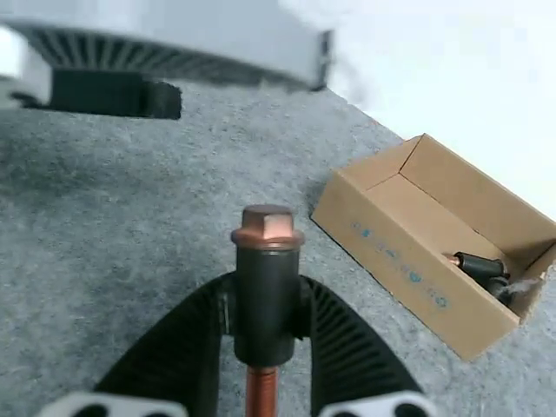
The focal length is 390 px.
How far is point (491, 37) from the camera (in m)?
0.395
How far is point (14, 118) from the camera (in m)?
0.296
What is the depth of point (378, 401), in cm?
7.1
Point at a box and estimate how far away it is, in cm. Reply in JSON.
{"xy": [410, 204], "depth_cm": 37.5}
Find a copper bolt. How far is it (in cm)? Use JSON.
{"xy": [261, 378], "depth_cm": 11.2}
